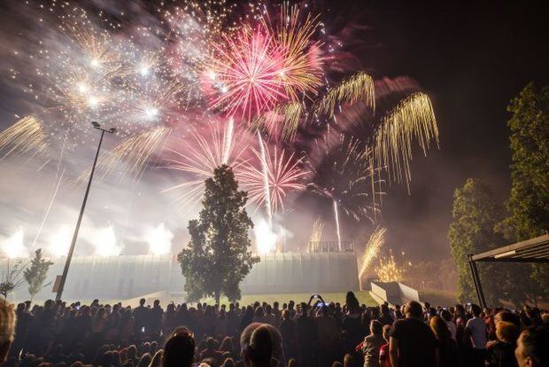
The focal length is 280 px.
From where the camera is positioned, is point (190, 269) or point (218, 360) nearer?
point (218, 360)

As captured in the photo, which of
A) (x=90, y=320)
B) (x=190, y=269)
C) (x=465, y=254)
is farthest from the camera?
(x=465, y=254)

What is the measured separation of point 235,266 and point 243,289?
29793 mm

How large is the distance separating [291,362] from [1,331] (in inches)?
205

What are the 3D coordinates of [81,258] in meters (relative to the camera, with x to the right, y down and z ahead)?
(-43.85, 17.03, 63.34)

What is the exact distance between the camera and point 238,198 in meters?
29.5

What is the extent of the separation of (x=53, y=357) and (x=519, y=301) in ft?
131

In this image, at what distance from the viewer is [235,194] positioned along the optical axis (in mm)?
29656

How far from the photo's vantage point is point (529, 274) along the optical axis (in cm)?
2984

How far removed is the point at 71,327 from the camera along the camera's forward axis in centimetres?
1013

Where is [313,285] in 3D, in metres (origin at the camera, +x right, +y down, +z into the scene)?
(7.67, 20.18, 55.38)

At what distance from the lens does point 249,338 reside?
3260mm

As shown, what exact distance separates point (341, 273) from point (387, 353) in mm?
53281

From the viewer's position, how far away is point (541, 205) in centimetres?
2069

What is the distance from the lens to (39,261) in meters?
44.9

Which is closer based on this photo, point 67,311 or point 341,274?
point 67,311

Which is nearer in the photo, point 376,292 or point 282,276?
point 376,292

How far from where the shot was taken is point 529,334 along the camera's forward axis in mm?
2719

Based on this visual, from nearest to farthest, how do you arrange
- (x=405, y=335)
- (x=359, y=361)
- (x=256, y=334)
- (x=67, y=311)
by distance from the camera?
1. (x=256, y=334)
2. (x=405, y=335)
3. (x=359, y=361)
4. (x=67, y=311)

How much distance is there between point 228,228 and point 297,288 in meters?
32.4

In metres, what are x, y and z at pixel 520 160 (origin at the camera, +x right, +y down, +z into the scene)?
(19.35, -1.85, 21.91)

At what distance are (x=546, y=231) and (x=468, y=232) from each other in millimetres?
27728

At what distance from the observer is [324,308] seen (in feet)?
28.8
